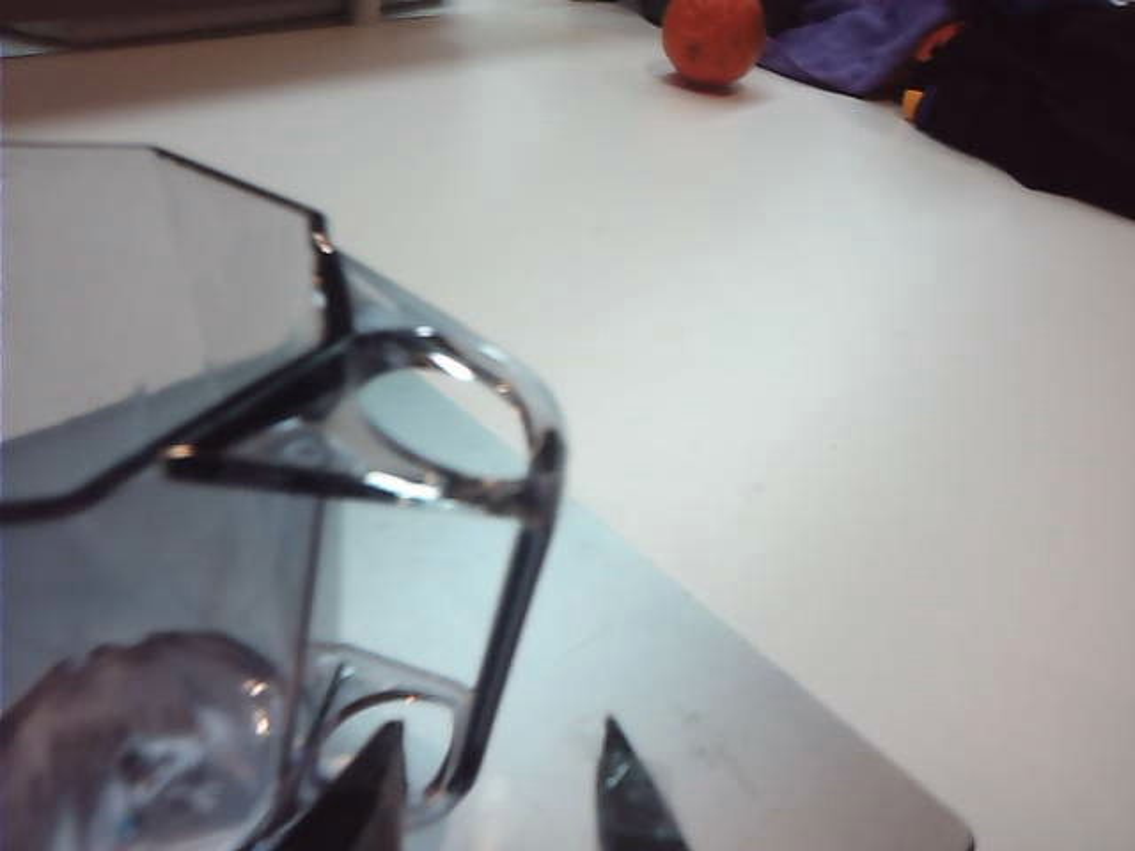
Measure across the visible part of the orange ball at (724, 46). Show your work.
Actual size: about 7.5 cm
Endpoints: (662, 46), (763, 46)
Size in pixels = 763 - 662 = 101 px
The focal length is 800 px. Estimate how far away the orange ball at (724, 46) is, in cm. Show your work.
Distance from the camera = focal length * actual size / size in pixels = 800 * 7.5 / 101 = 59.4 cm
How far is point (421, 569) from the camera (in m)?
0.198
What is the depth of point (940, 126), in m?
0.604
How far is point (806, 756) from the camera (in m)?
0.175
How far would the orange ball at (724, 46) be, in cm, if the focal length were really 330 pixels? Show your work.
Distance from the camera = focal length * actual size / size in pixels = 330 * 7.5 / 101 = 24.5 cm
